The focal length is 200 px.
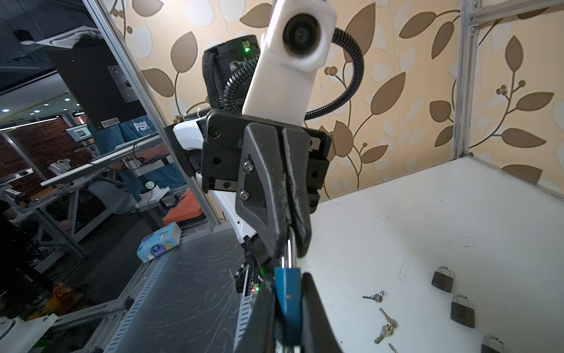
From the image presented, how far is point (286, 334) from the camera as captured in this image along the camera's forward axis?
73 millimetres

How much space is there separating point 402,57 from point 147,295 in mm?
1094

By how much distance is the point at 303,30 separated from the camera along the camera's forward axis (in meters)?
0.112

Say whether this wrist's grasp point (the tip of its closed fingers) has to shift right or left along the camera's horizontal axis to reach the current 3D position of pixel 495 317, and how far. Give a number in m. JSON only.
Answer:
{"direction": "right", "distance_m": 0.360}

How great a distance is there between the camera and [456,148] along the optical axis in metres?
0.774

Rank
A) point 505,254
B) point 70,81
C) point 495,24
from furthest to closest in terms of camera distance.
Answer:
1. point 70,81
2. point 495,24
3. point 505,254

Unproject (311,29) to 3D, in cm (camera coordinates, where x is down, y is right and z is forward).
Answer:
(-7.5, 1.2, 11.1)

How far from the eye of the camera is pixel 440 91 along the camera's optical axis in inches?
27.58

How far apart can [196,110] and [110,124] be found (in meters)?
0.315

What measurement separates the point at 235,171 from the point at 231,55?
11.2 centimetres

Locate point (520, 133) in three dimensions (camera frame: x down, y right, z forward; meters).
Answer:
(-0.101, 0.665, 0.567)

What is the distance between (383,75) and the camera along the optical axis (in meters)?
0.668

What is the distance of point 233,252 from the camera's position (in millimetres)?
672

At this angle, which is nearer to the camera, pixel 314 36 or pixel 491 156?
pixel 314 36

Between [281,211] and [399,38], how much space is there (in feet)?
2.503

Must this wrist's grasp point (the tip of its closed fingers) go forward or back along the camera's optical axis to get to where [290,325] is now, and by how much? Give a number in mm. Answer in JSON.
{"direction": "back", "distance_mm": 20}

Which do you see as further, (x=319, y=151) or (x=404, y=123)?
(x=404, y=123)

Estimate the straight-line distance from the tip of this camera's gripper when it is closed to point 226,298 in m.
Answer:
0.542

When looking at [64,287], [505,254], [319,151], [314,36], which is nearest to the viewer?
[314,36]

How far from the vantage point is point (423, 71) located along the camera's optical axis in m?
0.671

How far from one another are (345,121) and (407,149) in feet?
0.936

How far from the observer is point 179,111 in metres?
0.675

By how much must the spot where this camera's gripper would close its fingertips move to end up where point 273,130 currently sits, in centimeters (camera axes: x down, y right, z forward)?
(-7.7, -1.0, 4.1)

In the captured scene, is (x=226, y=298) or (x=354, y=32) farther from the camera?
(x=354, y=32)

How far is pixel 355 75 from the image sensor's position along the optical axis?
16.8 centimetres

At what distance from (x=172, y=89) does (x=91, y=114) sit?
28.0 cm

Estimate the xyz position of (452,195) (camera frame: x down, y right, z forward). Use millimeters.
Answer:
(67, 493, 599)
